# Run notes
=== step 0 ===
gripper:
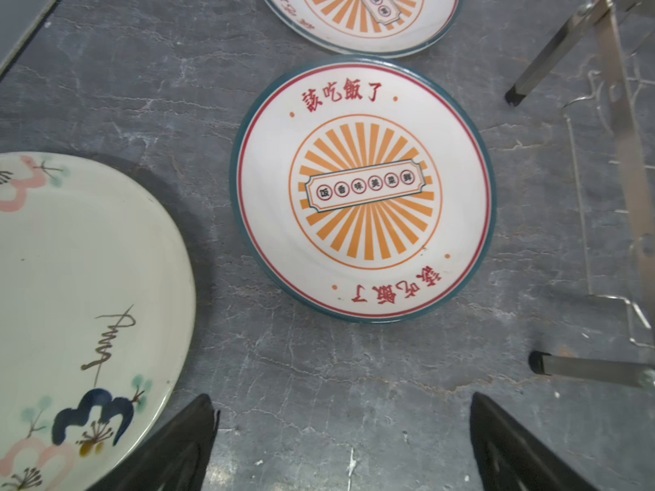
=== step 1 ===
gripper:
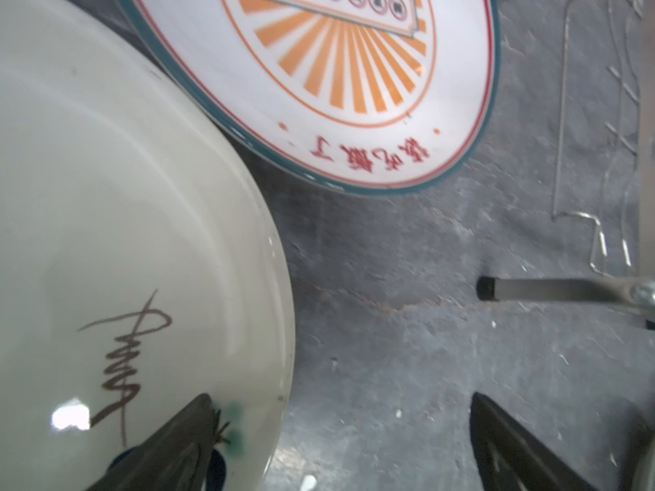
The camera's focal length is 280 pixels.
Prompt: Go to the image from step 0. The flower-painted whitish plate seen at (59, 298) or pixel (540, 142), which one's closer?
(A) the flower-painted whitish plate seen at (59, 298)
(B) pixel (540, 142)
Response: A

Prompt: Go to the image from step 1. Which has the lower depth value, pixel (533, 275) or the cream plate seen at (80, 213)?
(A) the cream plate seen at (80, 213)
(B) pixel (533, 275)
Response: A

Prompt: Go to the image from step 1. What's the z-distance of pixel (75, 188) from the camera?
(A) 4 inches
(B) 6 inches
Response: A

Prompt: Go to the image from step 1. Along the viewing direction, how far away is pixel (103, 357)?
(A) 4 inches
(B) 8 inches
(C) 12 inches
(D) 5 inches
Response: A

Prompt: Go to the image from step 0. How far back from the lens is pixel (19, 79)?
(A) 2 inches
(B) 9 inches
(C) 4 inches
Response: B

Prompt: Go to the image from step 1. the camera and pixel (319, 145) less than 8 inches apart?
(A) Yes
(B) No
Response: A

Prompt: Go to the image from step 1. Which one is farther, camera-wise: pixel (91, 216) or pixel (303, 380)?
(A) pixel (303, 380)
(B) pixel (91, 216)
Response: A

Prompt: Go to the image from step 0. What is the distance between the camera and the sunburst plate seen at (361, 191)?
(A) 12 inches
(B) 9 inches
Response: B

